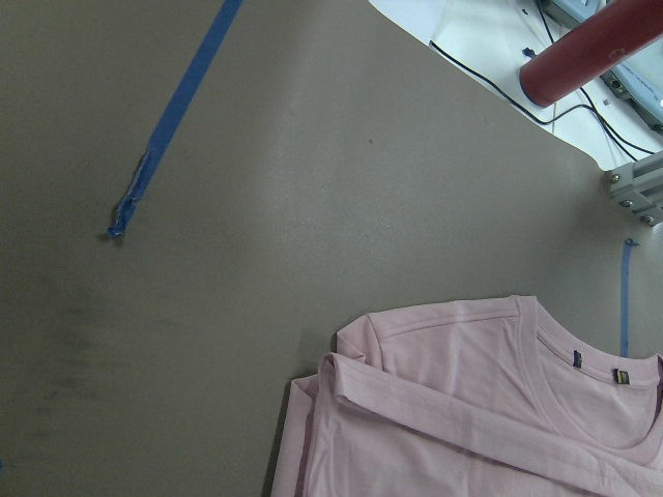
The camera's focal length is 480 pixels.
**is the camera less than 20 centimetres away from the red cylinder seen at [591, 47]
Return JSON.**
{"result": false}

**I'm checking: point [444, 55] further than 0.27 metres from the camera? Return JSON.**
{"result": true}

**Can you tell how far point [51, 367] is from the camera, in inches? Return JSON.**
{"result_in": 8.4}

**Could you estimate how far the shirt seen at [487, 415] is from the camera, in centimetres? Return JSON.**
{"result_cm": 31.7}

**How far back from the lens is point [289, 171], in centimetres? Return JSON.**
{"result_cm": 30.1}

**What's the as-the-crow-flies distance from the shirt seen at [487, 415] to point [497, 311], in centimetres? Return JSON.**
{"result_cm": 7.5}

